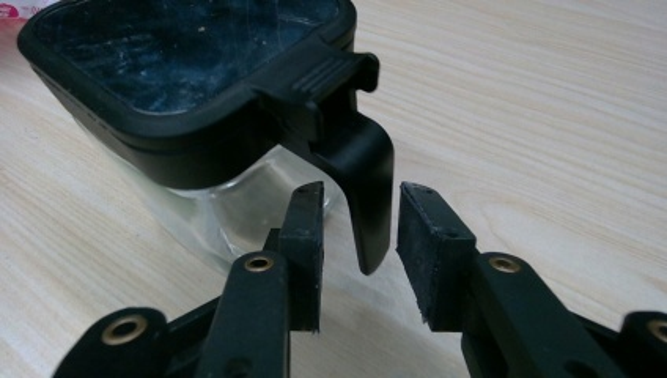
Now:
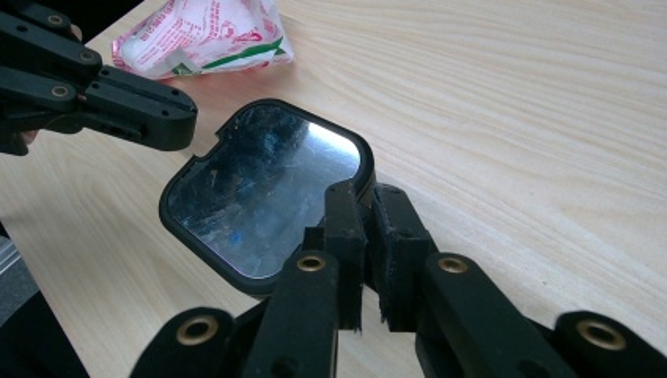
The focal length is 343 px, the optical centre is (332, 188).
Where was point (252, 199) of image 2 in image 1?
moved
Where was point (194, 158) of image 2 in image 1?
moved
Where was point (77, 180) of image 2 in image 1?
out of view
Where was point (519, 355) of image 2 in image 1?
on the gripper
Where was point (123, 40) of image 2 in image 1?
out of view
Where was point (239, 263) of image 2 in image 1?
moved
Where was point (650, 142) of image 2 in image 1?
[401, 99]
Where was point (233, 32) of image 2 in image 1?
out of view
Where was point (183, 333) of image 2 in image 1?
on the gripper
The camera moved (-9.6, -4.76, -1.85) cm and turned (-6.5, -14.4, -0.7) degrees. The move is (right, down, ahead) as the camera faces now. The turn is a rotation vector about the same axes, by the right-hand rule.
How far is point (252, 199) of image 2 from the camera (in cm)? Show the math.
Same point in image 1: it moved, so can't triangulate
Estimated depth ≈ 11.2 cm
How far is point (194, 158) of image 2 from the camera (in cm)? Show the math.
Same point in image 1: it moved, so can't triangulate
Estimated depth ≈ 13.3 cm
